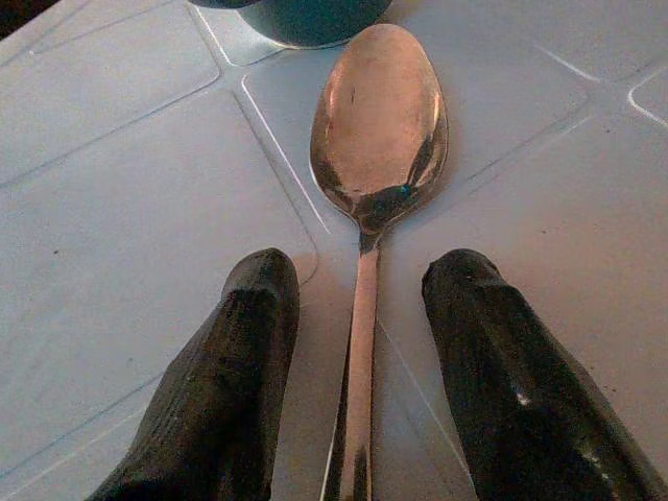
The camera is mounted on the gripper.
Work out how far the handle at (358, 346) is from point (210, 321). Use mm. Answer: 37 mm
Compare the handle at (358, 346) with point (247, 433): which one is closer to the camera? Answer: Point (247, 433)
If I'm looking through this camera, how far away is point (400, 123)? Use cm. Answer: 13.2 cm
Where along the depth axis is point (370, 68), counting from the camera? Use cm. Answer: 13.9 cm
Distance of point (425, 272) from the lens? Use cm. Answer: 10.7 cm
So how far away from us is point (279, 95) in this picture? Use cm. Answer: 15.7 cm
